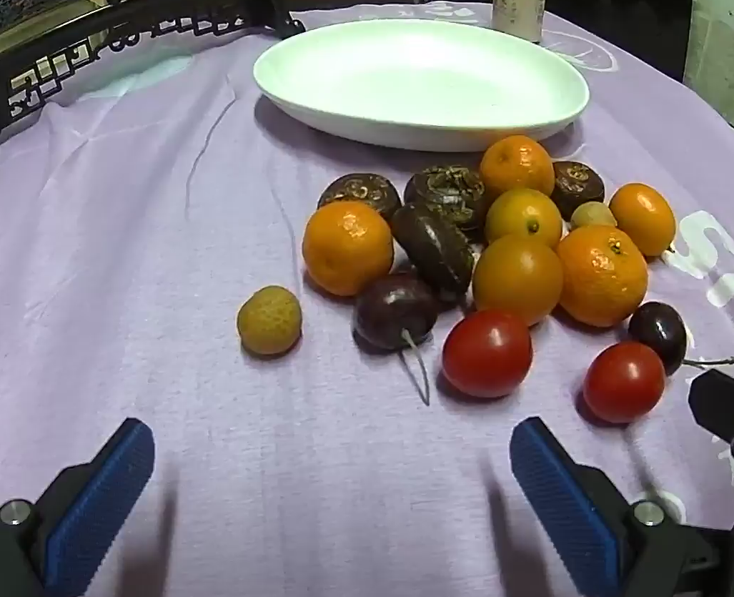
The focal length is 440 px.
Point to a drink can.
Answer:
(520, 6)

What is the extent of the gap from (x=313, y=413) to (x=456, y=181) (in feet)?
0.400

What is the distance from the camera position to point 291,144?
0.884 feet

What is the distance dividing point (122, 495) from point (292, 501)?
2.39 inches

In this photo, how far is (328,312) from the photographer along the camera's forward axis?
180 mm

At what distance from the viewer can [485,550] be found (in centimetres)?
11.8

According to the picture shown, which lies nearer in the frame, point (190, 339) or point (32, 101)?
point (190, 339)

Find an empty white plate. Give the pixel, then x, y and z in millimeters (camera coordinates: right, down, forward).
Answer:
[420, 81], at (47, -179, 332)

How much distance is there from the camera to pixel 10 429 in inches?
5.30

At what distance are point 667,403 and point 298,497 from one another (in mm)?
149

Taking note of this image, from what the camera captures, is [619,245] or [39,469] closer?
[39,469]

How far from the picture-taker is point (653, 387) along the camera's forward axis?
0.421 feet

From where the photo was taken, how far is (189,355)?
165mm

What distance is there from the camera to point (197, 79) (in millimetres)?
378

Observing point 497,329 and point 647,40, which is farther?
point 647,40

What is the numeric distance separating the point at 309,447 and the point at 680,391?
0.154m

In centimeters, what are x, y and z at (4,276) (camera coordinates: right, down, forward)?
(-21.1, -1.3, 19.3)

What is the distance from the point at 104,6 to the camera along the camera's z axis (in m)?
0.335

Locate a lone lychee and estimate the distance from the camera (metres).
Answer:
(268, 319), 0.155 metres

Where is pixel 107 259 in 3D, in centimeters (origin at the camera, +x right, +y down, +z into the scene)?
(-13.5, -2.0, 20.0)
